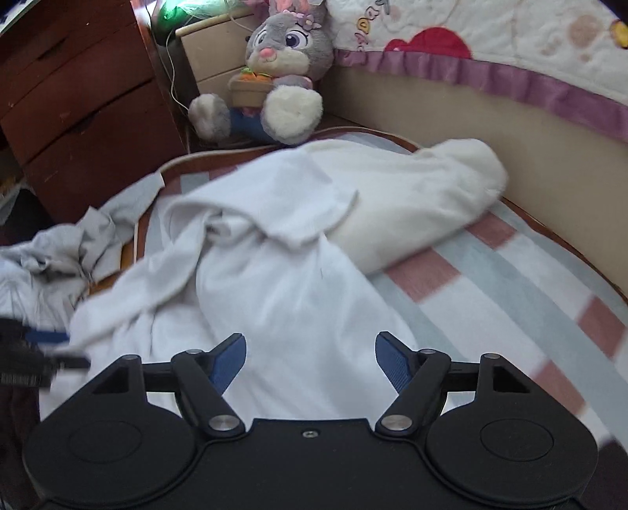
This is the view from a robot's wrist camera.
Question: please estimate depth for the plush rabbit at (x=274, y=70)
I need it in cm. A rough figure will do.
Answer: about 52 cm

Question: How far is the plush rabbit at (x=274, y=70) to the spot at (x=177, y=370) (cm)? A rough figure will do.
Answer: about 64 cm

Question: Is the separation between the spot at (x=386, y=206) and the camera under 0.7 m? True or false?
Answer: true

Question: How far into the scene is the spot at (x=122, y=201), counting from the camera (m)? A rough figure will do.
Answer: about 0.47 m

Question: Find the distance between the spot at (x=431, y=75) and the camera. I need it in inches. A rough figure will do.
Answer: about 14 in

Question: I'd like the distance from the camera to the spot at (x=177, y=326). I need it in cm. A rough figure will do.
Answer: about 26 cm

